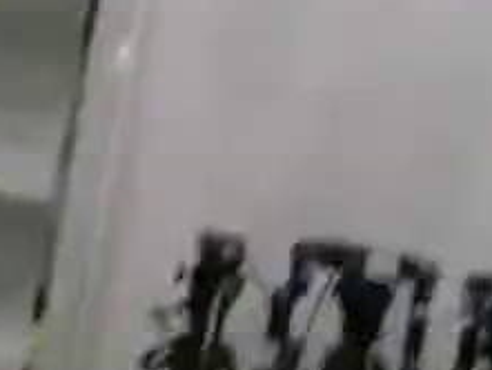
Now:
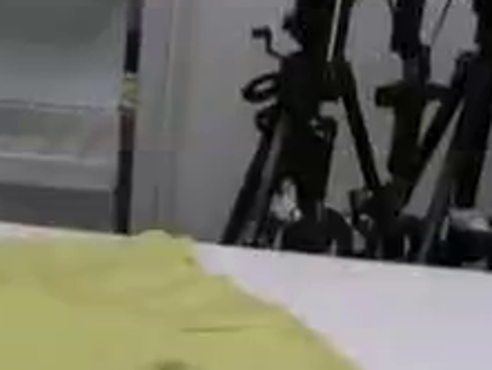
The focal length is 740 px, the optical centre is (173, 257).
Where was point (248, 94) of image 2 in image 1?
[144, 363]
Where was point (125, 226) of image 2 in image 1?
out of view
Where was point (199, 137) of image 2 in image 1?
out of view
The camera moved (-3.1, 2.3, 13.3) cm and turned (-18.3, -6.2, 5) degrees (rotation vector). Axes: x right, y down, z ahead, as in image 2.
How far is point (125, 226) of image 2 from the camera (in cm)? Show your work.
Match in image 1: out of view, so can't triangulate
Estimated depth ≈ 91.1 cm
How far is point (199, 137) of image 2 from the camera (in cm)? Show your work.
Match in image 1: out of view, so can't triangulate
Estimated depth ≈ 146.8 cm
